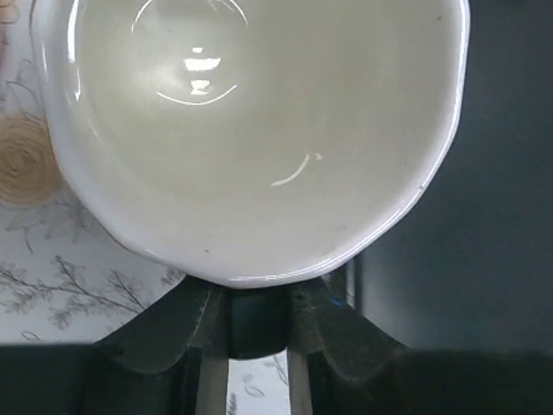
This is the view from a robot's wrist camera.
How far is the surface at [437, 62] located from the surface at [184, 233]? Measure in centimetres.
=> Roughly 6.3 cm.
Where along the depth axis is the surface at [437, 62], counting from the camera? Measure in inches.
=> It's 4.1 in away.
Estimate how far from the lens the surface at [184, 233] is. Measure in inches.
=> Maybe 4.0 in.
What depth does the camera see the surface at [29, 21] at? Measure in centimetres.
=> 21.5 cm or so.
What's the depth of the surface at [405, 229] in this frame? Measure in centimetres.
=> It's about 25.9 cm away.
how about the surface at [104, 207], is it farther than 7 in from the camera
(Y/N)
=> N.
